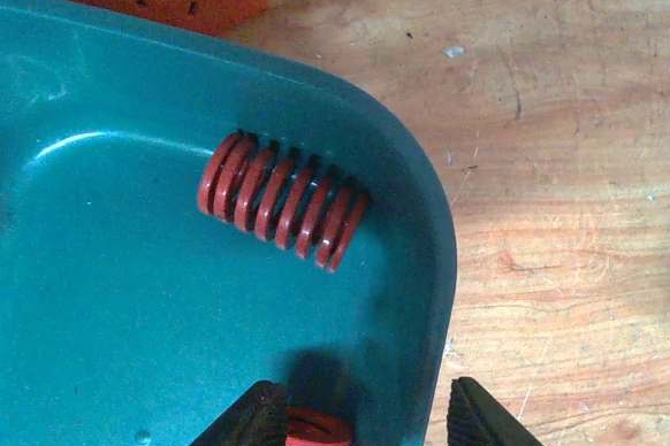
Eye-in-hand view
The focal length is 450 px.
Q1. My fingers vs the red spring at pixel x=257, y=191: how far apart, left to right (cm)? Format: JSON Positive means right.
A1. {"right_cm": -3.6}

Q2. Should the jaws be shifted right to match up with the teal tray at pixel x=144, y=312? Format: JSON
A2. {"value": false}

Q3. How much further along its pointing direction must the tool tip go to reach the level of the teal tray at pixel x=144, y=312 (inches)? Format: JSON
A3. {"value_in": 2.4}

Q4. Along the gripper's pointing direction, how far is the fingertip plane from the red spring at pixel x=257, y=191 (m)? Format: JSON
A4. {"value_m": 0.065}

